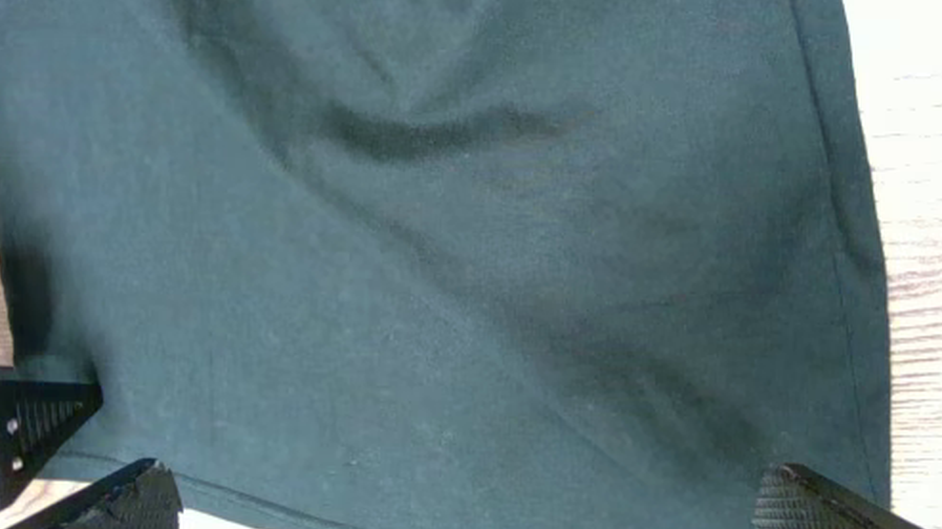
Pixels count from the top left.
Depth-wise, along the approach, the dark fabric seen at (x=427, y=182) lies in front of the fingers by 0.18 metres.
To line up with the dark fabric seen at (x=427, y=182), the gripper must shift left.
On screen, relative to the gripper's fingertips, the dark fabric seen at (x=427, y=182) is higher.
